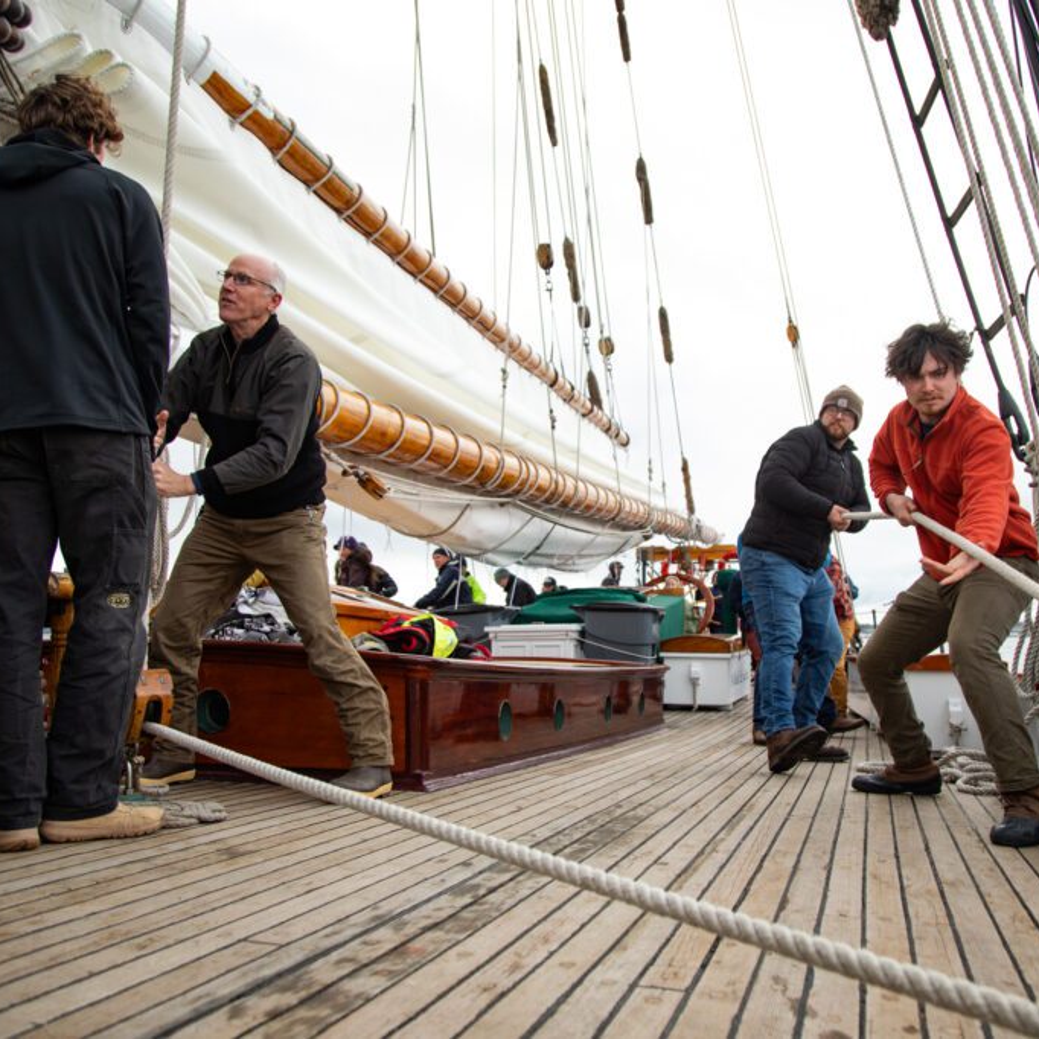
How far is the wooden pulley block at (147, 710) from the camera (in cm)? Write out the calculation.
Edges: (151, 668), (137, 741)
True size ≈ 17.4 cm
Size in pixels = √((151 − 137)² + (741 − 668)²) = 74 px
Focal length ≈ 960 px
Distance = focal length × true size ÷ size in pixels = 960 × 17.4 ÷ 74 = 225.7 cm
